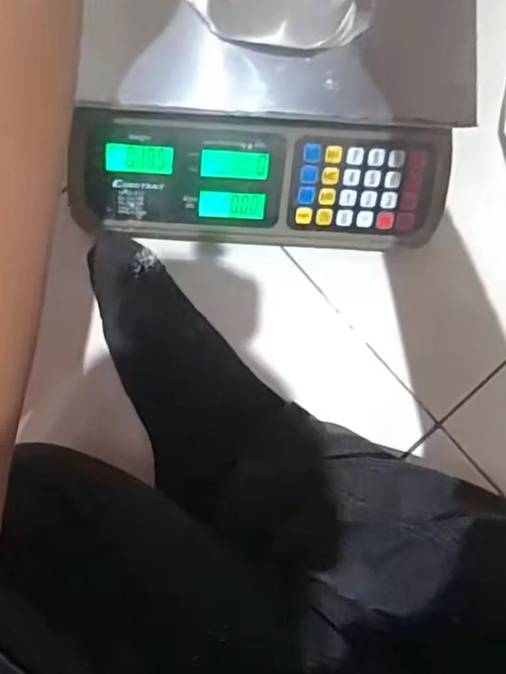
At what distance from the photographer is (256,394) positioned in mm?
458

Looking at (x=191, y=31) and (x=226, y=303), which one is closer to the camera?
(x=191, y=31)

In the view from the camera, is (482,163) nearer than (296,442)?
No

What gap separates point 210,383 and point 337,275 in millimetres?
182

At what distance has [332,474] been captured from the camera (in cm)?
44.8

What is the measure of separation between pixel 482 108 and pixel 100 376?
459 mm

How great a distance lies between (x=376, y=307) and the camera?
558 millimetres

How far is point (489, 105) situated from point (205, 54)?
301 mm

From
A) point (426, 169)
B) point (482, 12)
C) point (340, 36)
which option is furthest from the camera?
point (482, 12)

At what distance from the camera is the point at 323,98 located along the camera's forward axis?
0.46m

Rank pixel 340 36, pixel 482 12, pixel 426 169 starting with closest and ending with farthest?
pixel 340 36 < pixel 426 169 < pixel 482 12

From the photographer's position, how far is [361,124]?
0.47m

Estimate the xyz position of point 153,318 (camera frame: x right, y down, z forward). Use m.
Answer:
(-0.081, -0.014, 0.450)

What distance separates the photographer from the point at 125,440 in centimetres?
51.0

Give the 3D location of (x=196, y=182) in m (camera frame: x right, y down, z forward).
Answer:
(-0.049, -0.129, 0.483)

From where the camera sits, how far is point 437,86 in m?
0.48

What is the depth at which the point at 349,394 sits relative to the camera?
54.6 cm

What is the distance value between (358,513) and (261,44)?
0.37m

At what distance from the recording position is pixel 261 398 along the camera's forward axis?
18.02 inches

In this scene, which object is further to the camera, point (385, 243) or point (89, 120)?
point (385, 243)

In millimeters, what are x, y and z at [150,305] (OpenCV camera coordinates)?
(-83, -24, 448)

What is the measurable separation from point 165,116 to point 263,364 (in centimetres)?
23.0

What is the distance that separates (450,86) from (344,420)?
294 millimetres
